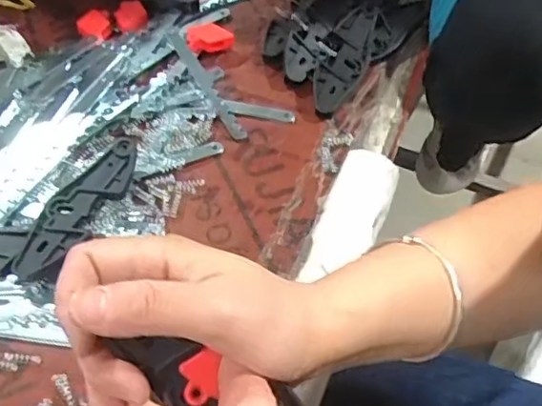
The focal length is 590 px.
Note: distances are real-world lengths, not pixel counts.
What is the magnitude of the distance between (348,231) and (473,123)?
0.761 feet

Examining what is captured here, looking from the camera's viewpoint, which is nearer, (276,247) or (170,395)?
(170,395)

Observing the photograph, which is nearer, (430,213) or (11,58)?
(11,58)

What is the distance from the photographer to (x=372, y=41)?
21.15 inches

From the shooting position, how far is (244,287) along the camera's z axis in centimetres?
24.5

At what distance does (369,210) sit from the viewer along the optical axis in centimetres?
45.0

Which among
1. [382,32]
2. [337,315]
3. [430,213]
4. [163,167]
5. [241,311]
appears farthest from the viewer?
[430,213]

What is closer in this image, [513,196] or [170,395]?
[170,395]

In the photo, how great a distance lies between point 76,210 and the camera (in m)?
0.417

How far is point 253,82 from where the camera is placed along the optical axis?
1.732ft

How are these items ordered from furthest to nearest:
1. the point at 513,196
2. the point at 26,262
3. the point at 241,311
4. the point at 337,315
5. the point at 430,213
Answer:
1. the point at 430,213
2. the point at 26,262
3. the point at 513,196
4. the point at 337,315
5. the point at 241,311

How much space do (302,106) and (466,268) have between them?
24.2 centimetres

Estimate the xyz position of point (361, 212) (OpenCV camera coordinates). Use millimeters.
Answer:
(68, 7, 446)

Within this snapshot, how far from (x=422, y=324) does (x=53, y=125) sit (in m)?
0.332

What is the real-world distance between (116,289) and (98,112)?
28.8cm

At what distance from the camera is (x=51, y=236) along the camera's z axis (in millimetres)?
403

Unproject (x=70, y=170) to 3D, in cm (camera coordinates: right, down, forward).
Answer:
(-15.8, -2.6, 45.8)

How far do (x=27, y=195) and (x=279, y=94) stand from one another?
0.741 feet

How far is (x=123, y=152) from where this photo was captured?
0.437 meters

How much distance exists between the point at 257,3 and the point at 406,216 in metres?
0.790

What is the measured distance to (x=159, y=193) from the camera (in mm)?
448

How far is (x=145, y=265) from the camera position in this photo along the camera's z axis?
252mm

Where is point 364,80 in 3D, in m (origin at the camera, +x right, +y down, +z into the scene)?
(0.083, -0.108, 0.523)
